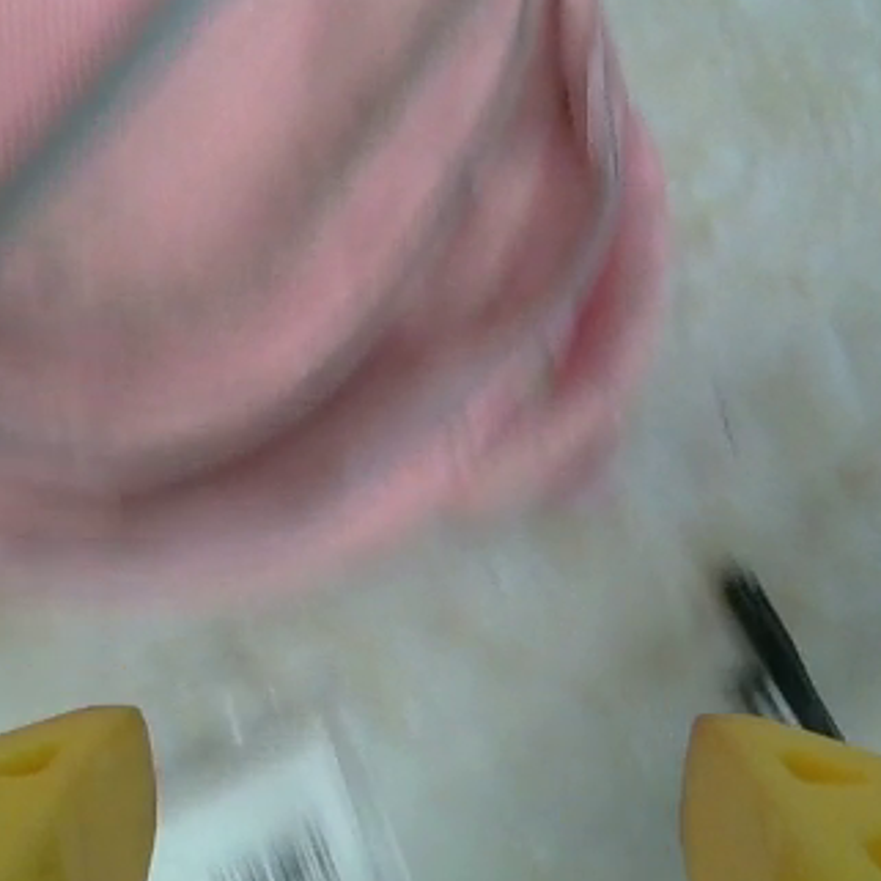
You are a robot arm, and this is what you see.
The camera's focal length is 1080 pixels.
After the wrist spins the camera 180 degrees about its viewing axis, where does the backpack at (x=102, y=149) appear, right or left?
right

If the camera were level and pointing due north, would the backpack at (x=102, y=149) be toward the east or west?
west

